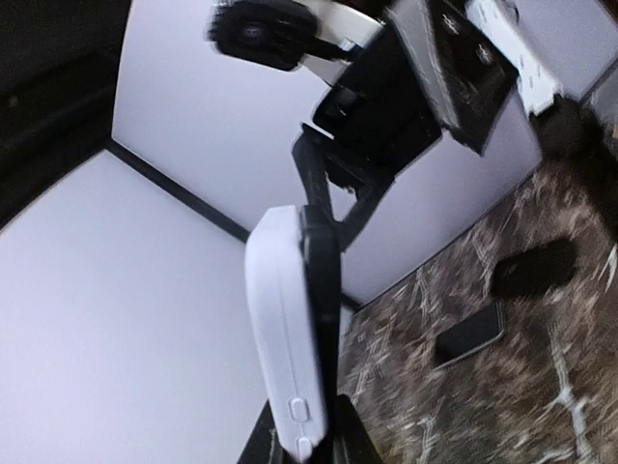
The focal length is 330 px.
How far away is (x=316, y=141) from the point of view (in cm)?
19.1

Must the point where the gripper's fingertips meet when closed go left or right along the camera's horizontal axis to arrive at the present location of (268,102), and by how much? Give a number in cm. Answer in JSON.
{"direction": "left", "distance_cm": 7.4}

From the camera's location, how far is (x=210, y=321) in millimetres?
788

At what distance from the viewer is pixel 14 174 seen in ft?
4.67

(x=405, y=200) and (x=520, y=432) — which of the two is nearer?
(x=520, y=432)

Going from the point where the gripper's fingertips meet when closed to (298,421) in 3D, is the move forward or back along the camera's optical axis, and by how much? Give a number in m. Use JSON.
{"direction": "back", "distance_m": 0.030}

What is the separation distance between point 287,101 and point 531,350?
635mm

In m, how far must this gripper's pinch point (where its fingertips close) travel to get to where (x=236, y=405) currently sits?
0.71

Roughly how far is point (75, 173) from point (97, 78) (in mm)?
1731

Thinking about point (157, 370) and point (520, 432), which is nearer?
point (520, 432)

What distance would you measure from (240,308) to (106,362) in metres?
0.37

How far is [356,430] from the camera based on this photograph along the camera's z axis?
2.56 inches

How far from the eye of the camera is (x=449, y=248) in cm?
66.5

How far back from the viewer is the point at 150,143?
885 millimetres

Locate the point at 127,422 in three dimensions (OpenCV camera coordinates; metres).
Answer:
(-0.366, 0.398, 0.554)

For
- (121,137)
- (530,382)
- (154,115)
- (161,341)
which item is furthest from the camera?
(121,137)

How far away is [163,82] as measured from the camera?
2.403 feet

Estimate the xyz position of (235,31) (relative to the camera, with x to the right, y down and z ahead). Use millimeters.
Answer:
(-33, -100, 141)

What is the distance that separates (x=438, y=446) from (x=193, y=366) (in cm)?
55.3

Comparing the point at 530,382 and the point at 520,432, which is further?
the point at 530,382

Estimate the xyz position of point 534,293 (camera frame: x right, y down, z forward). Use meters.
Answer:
(0.324, 0.083, 0.377)

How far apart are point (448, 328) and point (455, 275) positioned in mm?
116

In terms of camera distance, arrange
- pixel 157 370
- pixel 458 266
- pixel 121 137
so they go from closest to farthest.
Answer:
1. pixel 458 266
2. pixel 157 370
3. pixel 121 137

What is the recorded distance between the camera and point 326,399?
6.3 cm

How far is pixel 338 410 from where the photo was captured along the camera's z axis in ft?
0.24

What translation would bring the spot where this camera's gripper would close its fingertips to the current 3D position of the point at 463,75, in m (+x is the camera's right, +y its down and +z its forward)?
(0.067, -0.121, 0.027)

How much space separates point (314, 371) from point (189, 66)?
0.78m
